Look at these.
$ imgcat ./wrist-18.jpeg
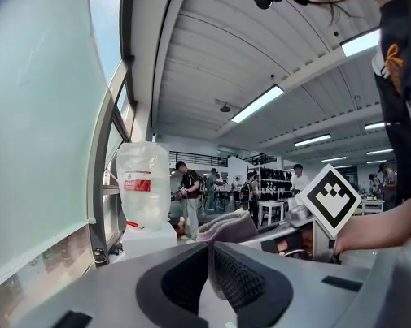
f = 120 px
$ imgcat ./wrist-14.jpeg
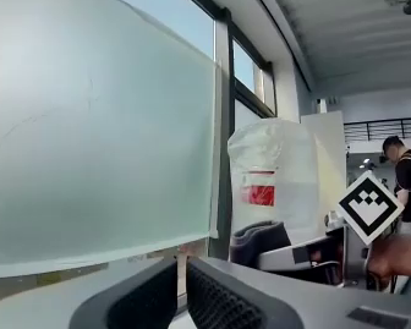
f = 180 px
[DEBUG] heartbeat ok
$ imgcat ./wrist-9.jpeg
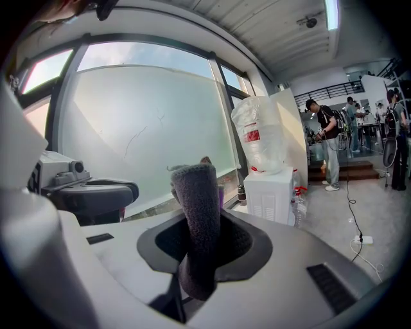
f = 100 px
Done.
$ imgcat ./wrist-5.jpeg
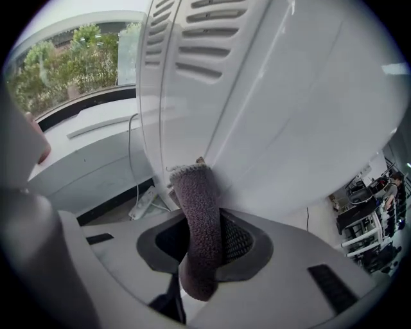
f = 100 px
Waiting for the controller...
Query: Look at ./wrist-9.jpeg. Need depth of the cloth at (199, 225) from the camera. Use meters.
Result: 0.07 meters
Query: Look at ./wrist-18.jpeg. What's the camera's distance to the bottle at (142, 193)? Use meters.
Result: 0.56 meters
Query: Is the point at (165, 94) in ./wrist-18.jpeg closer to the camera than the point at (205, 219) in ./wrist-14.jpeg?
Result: No
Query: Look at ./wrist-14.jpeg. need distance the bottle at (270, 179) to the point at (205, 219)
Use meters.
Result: 0.76 meters
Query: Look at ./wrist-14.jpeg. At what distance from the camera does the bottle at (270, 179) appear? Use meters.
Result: 0.53 meters
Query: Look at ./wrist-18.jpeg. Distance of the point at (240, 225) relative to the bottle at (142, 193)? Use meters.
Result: 0.55 meters
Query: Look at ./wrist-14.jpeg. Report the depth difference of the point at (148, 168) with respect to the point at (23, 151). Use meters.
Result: 0.41 meters
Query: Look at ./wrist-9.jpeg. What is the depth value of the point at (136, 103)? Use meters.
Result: 0.59 meters
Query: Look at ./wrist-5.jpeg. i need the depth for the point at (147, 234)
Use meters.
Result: 0.05 meters
